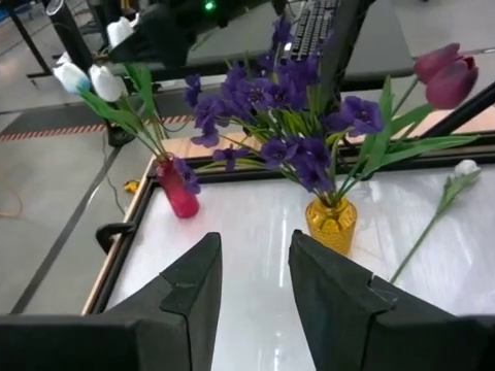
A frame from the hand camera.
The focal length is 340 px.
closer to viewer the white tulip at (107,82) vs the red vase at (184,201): white tulip
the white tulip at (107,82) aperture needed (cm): 3.1
